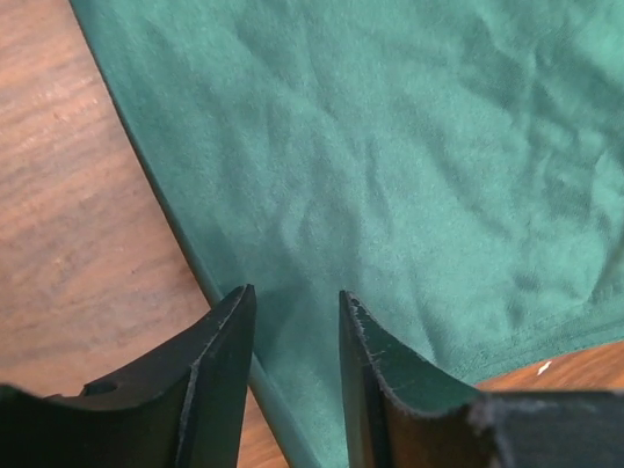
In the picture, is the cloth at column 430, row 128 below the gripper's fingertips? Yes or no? No.
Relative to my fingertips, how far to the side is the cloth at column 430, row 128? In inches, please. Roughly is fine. 2 inches right, more or less.
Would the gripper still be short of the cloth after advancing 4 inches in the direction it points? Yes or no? No
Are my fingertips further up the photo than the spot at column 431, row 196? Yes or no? No.
